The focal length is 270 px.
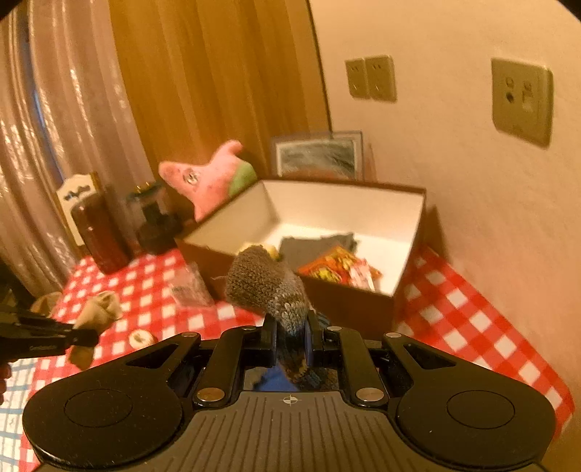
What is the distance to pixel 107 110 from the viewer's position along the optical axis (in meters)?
1.078

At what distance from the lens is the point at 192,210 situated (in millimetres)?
700

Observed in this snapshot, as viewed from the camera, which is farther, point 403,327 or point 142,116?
point 142,116

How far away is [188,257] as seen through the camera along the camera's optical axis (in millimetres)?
410

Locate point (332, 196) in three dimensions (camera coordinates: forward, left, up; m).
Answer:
(0.493, -0.078, 0.102)

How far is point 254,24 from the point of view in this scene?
488 millimetres

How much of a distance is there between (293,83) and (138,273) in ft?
1.988

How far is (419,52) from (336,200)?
306 mm

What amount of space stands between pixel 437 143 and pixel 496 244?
0.582ft

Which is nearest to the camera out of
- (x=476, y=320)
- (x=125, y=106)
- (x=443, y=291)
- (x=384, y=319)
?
(x=384, y=319)

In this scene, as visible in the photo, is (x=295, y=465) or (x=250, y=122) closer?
(x=295, y=465)

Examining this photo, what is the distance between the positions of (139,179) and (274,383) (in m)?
1.476

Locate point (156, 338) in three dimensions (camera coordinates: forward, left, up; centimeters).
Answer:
(40.0, 22.3, -14.5)

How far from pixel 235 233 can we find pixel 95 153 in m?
1.251

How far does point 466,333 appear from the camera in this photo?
29.7cm

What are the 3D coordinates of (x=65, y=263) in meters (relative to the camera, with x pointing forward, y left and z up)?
(1.421, 1.575, -0.082)

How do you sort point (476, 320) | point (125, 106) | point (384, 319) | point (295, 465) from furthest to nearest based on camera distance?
point (125, 106), point (476, 320), point (384, 319), point (295, 465)

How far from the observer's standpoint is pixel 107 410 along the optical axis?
0.043m

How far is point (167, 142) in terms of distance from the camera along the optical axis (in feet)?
1.937

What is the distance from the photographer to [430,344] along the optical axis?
0.302m

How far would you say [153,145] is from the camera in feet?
1.909

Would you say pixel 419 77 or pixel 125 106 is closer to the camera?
pixel 419 77

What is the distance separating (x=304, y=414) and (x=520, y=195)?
344 millimetres
